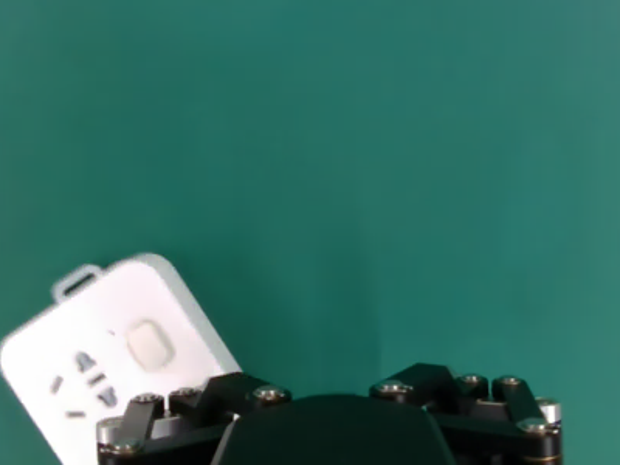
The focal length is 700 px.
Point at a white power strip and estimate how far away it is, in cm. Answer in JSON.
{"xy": [123, 341], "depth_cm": 27.4}
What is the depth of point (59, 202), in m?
0.299
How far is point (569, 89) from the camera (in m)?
0.294
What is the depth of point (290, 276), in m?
0.298
